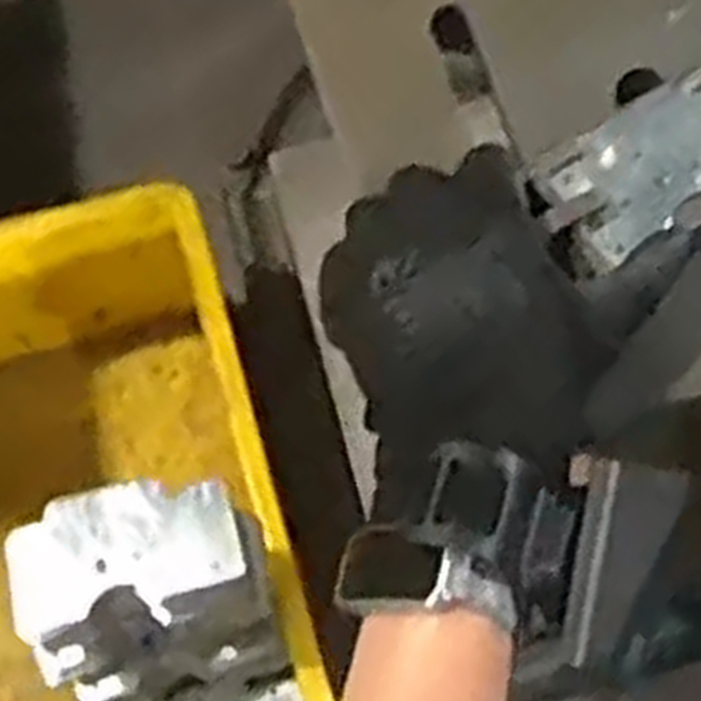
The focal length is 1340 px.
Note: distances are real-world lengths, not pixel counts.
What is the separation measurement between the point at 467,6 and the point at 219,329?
212 millimetres

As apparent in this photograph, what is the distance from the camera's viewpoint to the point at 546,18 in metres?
0.576

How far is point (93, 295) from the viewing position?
2.711ft

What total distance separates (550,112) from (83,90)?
0.442 meters

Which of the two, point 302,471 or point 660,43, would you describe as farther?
point 302,471

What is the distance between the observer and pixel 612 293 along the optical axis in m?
0.479

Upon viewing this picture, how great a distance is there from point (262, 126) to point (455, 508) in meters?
0.470

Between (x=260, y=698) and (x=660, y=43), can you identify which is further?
(x=260, y=698)

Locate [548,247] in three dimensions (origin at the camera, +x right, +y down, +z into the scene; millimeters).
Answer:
(72, -37, 483)

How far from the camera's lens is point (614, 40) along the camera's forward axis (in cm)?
57.2

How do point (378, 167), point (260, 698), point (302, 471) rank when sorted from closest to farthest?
point (378, 167) < point (260, 698) < point (302, 471)

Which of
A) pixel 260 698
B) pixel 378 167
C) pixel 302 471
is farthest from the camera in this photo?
pixel 302 471

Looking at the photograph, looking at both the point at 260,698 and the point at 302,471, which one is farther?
the point at 302,471

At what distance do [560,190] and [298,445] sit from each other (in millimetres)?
329

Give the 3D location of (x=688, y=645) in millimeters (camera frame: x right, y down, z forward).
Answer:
(187, 163, 719)

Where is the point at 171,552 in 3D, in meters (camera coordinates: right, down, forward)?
(-0.075, 0.085, 0.565)

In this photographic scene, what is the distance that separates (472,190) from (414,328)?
0.180ft

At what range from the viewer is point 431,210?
1.538ft

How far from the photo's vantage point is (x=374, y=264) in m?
0.466

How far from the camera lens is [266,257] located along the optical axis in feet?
2.692

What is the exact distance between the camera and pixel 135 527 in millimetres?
573

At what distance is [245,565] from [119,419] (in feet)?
0.902

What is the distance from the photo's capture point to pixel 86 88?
0.914m
